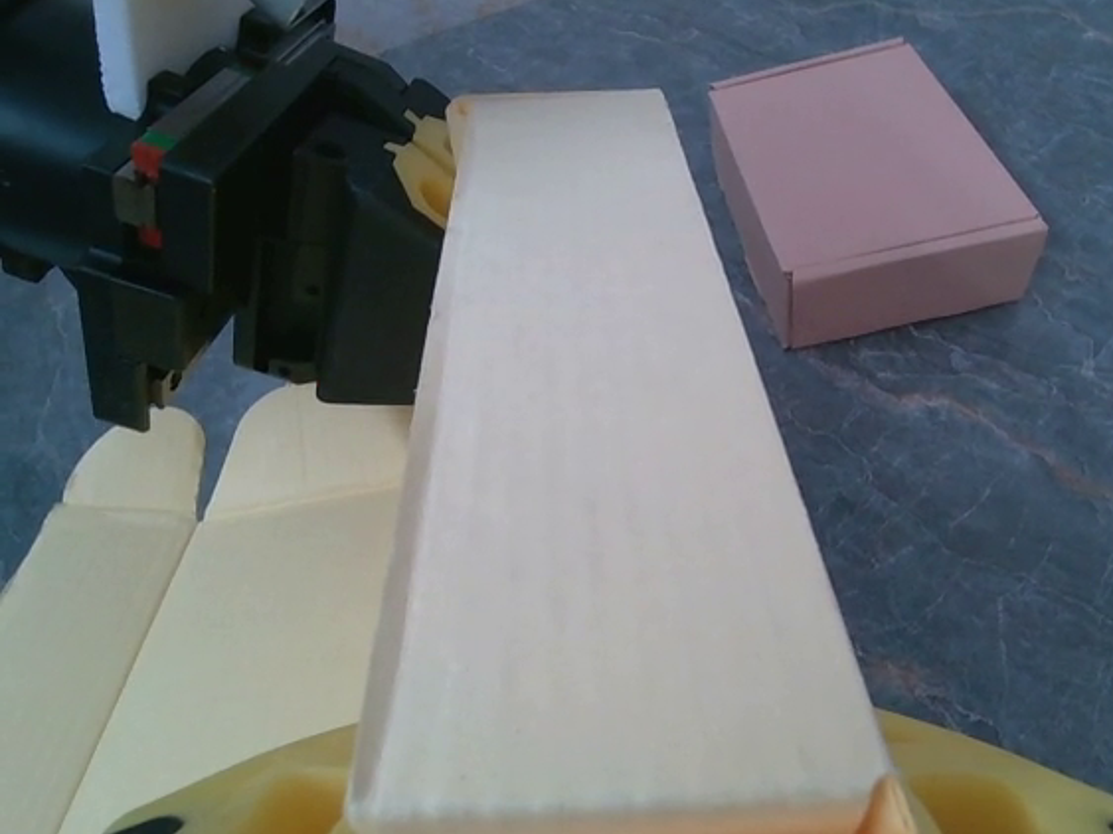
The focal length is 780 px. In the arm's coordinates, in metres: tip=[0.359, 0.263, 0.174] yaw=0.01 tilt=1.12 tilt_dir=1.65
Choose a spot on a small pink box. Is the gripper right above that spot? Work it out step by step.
Small pink box: at (880, 218)
Where the gripper would land: (643, 734)
Gap right in the image ≈ 0.081 m
Gap up in the image ≈ 0.232 m
Image right, in the arm's axes = (cos(yaw), sin(yaw)) = (cos(0.01), sin(0.01)) = (1.000, 0.010)
Image up, in the arm's axes = (-sin(yaw), cos(yaw)) = (-0.010, 1.000)
Move = gap right × image right + gap up × image up = 0.081 × (1.000, 0.010) + 0.232 × (-0.010, 1.000) = (0.079, 0.233) m
Goal = tip + move = (0.359, 0.263) + (0.079, 0.233) = (0.438, 0.496) m
Distance to move = √(0.079² + 0.233²) = 0.246 m
Lined up (within 0.02 m)? 0.246 ≥ 0.02, so no
